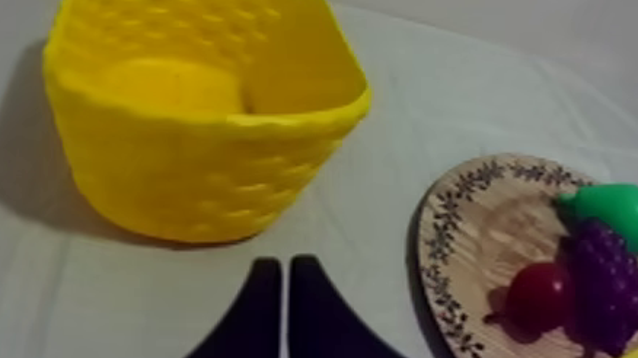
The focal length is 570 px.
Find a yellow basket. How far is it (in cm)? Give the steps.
Pixel: (191, 173)
Endpoints: (44, 57), (349, 133)
Size in the image = √((349 - 44)² + (133 - 57)²) = 314 px
Physical size ≈ 17.3 cm
Depth = focal length · physical size / size in the image = 570 · 17.3 / 314 = 31.4 cm
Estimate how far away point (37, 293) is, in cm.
29.5
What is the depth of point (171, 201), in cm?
31.2
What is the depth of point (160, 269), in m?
0.332
